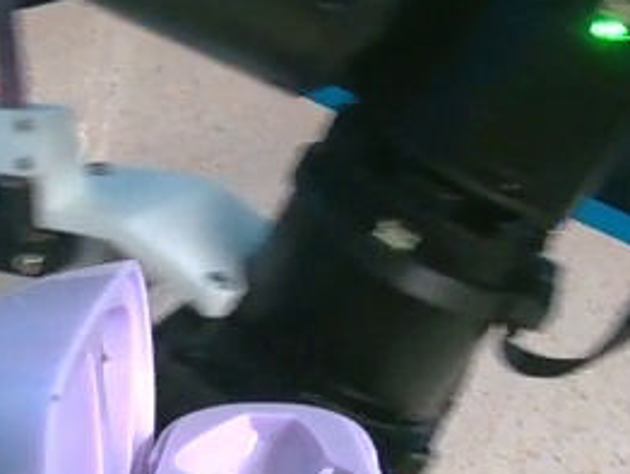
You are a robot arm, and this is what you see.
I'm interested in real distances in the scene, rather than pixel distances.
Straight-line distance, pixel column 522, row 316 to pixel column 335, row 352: 1.6 inches.
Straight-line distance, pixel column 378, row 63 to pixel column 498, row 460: 11.6 inches.
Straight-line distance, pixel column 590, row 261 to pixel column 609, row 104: 18.9 inches.
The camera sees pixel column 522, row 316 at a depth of 7.9 inches.
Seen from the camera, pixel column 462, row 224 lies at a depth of 7.4 inches.
